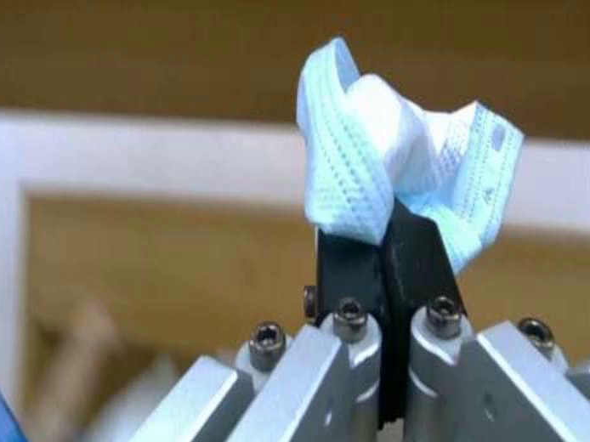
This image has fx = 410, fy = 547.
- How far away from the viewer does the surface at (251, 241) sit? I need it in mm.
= 337
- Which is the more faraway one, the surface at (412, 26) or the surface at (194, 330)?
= surface at (412, 26)
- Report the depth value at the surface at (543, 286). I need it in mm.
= 270
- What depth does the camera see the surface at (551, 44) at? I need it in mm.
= 403
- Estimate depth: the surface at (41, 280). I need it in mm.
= 390
